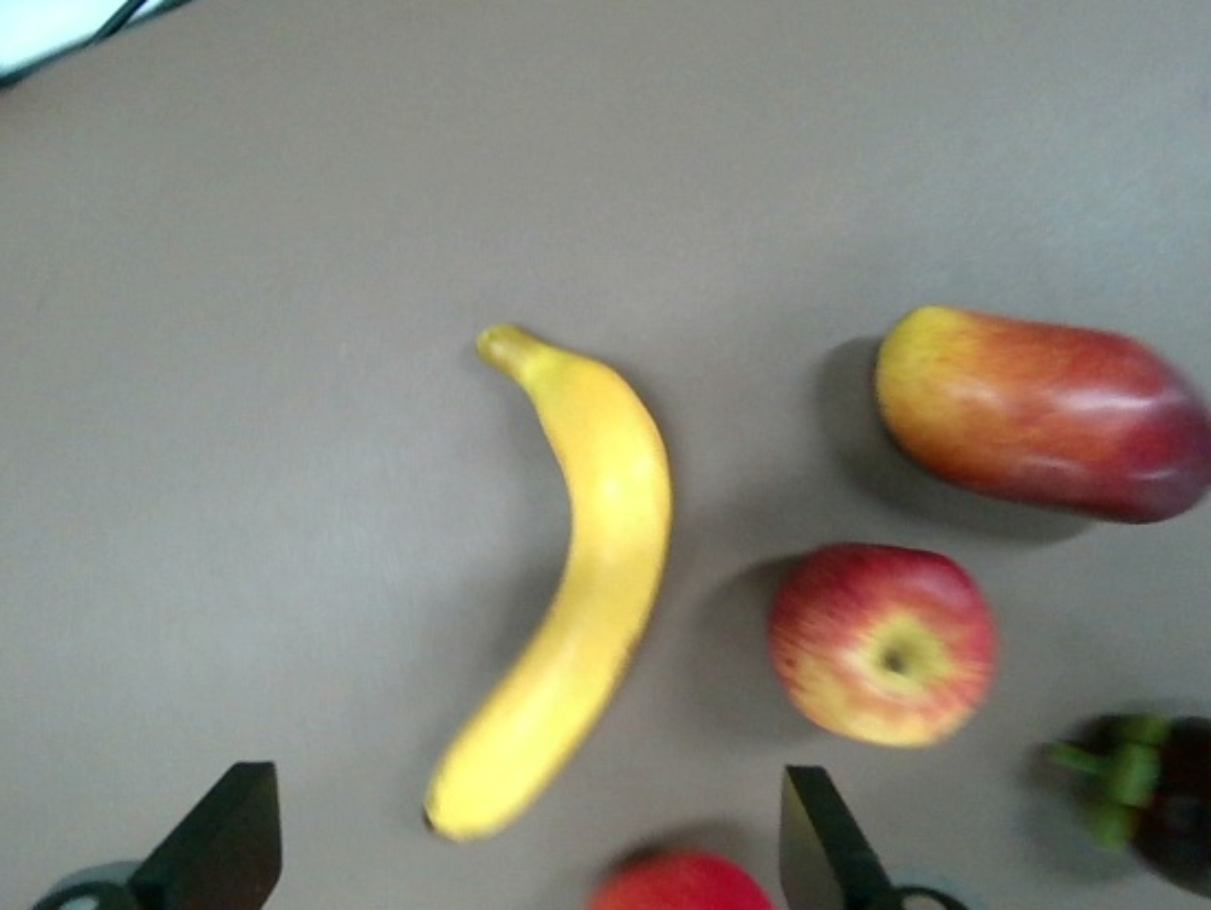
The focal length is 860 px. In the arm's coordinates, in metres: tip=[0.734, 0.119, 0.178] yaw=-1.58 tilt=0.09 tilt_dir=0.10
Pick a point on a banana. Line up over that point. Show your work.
Banana: at (536, 719)
Going straight down, the gripper lands at: (559, 665)
Offset right in the picture ≈ -0.008 m
Offset up in the picture ≈ -0.020 m
Picture right, in the arm's axes = (cos(yaw), sin(yaw)) = (cos(-1.58), sin(-1.58)) = (-0.009, -1.000)
Picture up, in the arm's axes = (-sin(yaw), cos(yaw)) = (1.000, -0.009)
Move = offset right × picture right + offset up × picture up = -0.008 × (-0.009, -1.000) + (-0.020) × (1.000, -0.009) = (-0.020, 0.008) m
New position = tip + move = (0.734, 0.119) + (-0.020, 0.008) = (0.714, 0.127) m
Length of the move = √((-0.020)² + 0.008²) = 0.022 m
Lined up before moving (within 0.02 m)? 0.022 ≥ 0.02, so no
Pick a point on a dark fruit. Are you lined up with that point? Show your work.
Dark fruit: at (1185, 787)
Going straight down, the gripper lands at: (559, 665)
Offset right in the picture ≈ 0.217 m
Offset up in the picture ≈ -0.045 m
Picture right, in the arm's axes = (cos(yaw), sin(yaw)) = (cos(-1.58), sin(-1.58)) = (-0.009, -1.000)
Picture up, in the arm's axes = (-sin(yaw), cos(yaw)) = (1.000, -0.009)
Move = offset right × picture right + offset up × picture up = 0.217 × (-0.009, -1.000) + (-0.045) × (1.000, -0.009) = (-0.047, -0.217) m
New position = tip + move = (0.734, 0.119) + (-0.047, -0.217) = (0.687, -0.098) m
Length of the move = √((-0.047)² + (-0.217)²) = 0.222 m
Lined up (within 0.02 m)? 0.222 ≥ 0.02, so no
